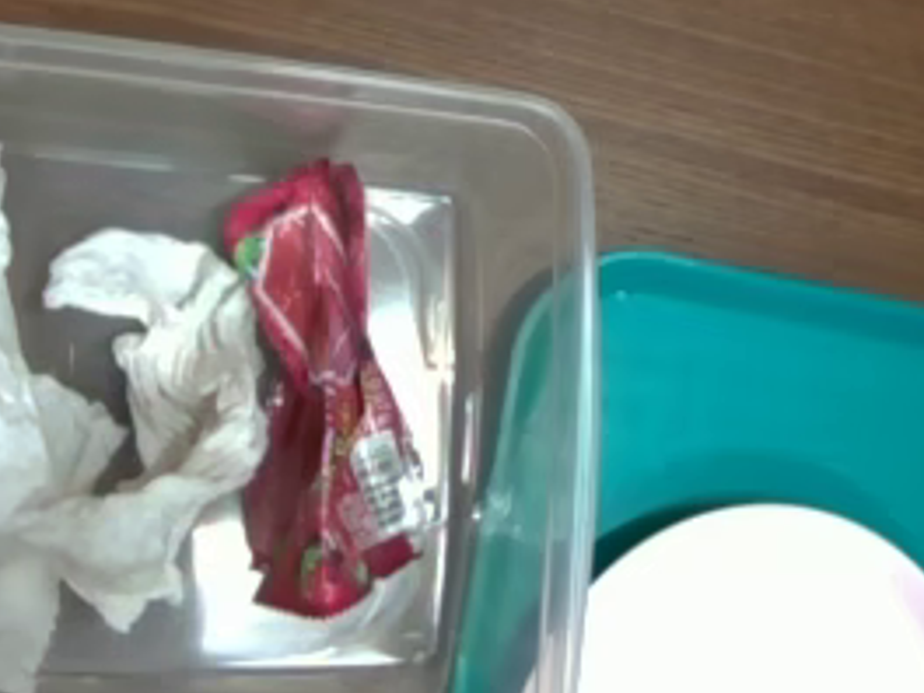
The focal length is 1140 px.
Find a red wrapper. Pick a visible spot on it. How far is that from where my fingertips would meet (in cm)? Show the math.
Where the fingertips would meet: pixel (492, 601), depth ≈ 9.5 cm
Red wrapper: pixel (330, 505), depth ≈ 34.2 cm
Ahead = object depth − fingertip depth = 34.2 − 9.5 = 24.7 cm
Right of the fingertips ≈ -5.1 cm
Down from the fingertips ≈ 5.8 cm
Straight-line distance = √(ahead² + right² + down²) = √(24.7² + (-5.1)² + 5.8²) = 25.9 cm
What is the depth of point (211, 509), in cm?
34.9
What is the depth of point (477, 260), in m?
0.405
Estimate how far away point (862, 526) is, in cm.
43.5
